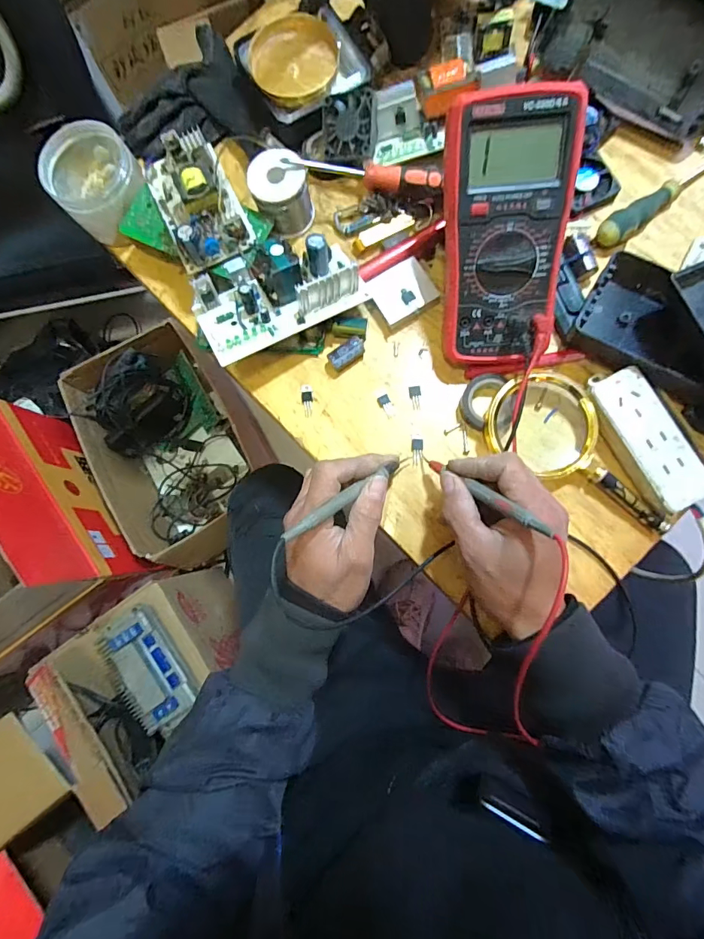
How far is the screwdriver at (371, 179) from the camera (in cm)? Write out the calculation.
Edge pixels: (282, 168), (442, 187)
Real span across the view ≈ 14.7 cm
Span in pixels = sqrt((442 - 282)^2 + (187 - 168)^2) = 161 px
Focal length ≈ 440 px
Distance = focal length * real span / span in pixels = 440 * 14.7 / 161 = 40.2 cm
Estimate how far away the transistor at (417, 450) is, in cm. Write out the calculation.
Edge pixels: (417, 436), (417, 465)
Real span across the view ≈ 2.5 cm
Span in pixels = 465 - 436 = 29 px
Distance = focal length * real span / span in pixels = 440 * 2.5 / 29 = 37.9 cm
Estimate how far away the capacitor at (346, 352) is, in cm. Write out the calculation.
Edge pixels: (328, 365), (364, 341)
Real span across the view ≈ 4.0 cm
Span in pixels = sqrt((364 - 328)^2 + (365 - 341)^2) = 43 px
Distance = focal length * real span / span in pixels = 440 * 4.0 / 43 = 40.9 cm
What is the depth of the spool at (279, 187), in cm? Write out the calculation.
Edge pixels: (262, 151), (305, 232)
Real span across the view ≈ 8.7 cm
Span in pixels = sqrt((305 - 262)^2 + (232 - 151)^2) = 92 px
Distance = focal length * real span / span in pixels = 440 * 8.7 / 92 = 41.6 cm
